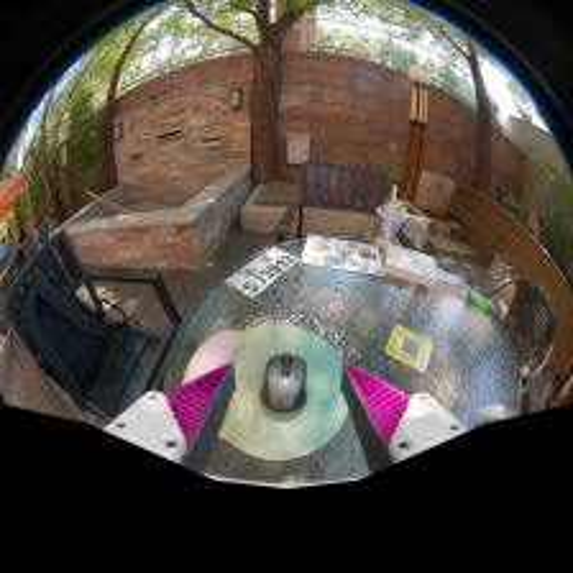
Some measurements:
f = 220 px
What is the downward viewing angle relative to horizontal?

About 41 deg.

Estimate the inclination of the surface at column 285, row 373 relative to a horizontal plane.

About 7 deg.

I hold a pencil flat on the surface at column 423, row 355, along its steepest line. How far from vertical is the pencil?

About 90 deg.

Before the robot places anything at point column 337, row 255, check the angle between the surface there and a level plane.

About 1 deg.

